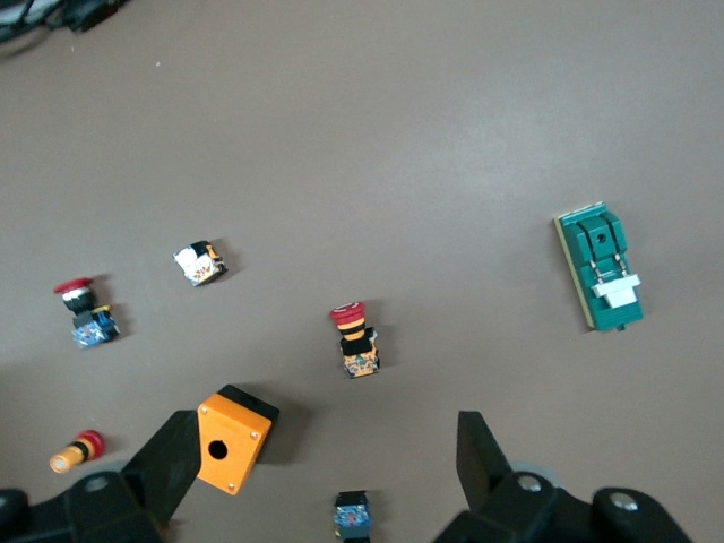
In camera coordinates, the spot at pixel column 34, row 244 has a depth of 52.2 centimetres.
The spot at pixel column 569, row 53 and the spot at pixel column 34, row 244 sit about 63.3 centimetres from each other.
From the lens, the spot at pixel column 574, row 60 is about 43.0 centimetres away.
